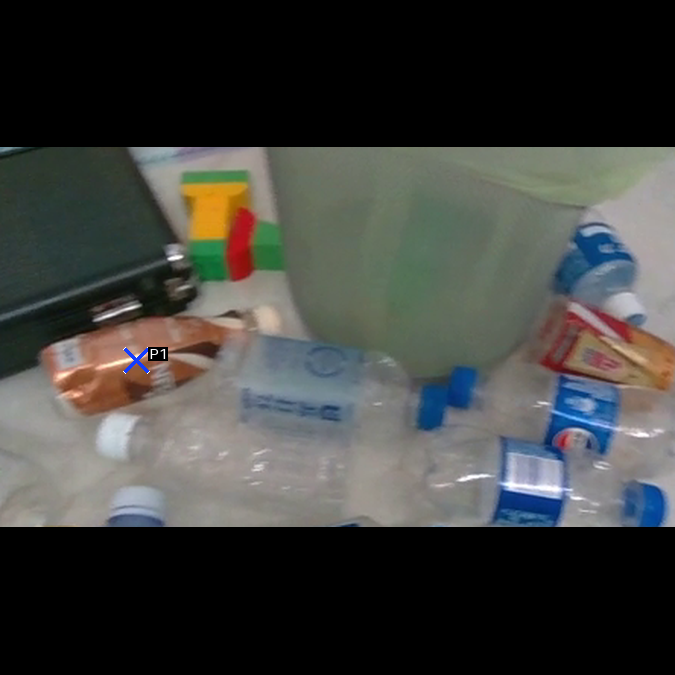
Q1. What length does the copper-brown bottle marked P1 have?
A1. 13.7 cm

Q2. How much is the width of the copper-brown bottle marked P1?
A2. 5.1 cm

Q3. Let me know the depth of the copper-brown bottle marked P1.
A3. 40.4 cm

